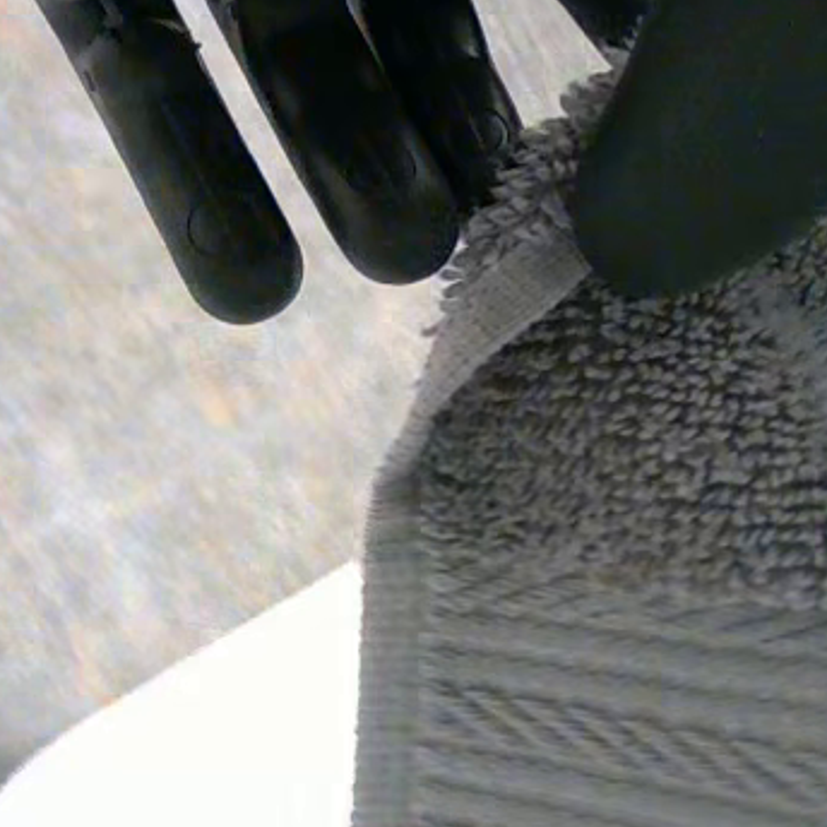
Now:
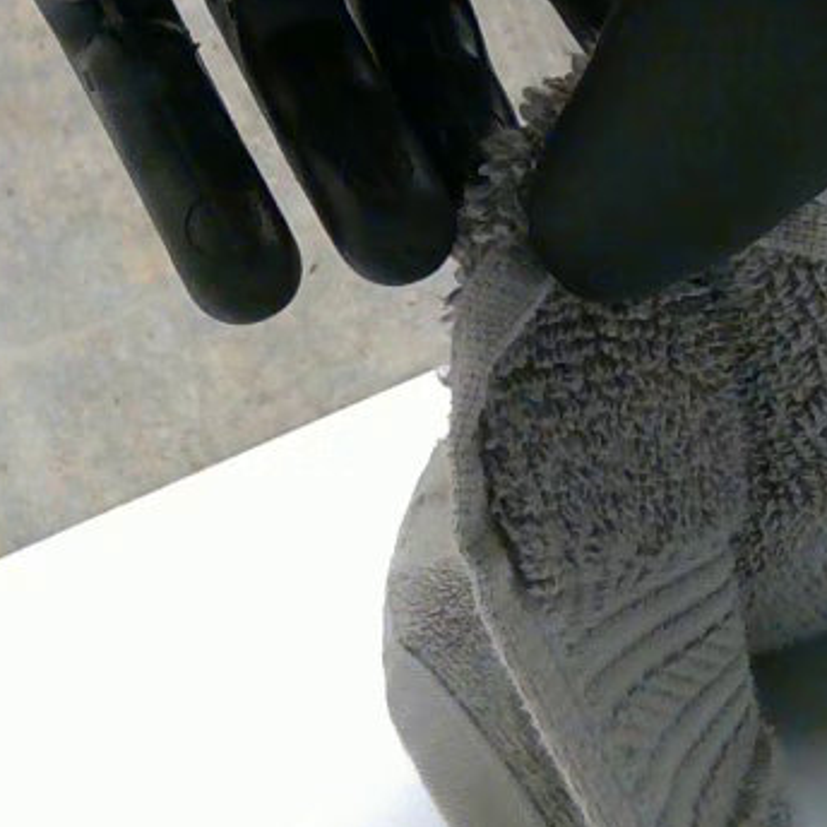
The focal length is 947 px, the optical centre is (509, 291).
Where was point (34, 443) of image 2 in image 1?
[135, 590]
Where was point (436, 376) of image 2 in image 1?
hidden
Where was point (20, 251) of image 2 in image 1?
[103, 409]
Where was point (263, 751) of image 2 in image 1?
out of view
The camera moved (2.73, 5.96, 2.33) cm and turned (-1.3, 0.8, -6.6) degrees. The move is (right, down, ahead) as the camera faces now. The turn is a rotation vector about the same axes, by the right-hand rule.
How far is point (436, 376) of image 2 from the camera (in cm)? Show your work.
In image 1: hidden, so can't triangulate
Estimated depth ≈ 65.1 cm
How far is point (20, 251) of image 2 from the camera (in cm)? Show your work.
In image 1: (103, 409)
Lens distortion: small
Corrected for the turn = (103, 409) rotated by (1.3, -0.8, 6.6) degrees = (78, 340)
Parallax in y = 340 - 251 = 89 px
Pixels from centre = 340 - 291 = 49 px
Depth = (focal length × move down - pixels from centre × move ahead) / parallax = (947 × 5.96 - 49 × 2.33) / 89 = (5644.12 - 114.17) / 89 = 5529.95 / 89 = 62.1 cm
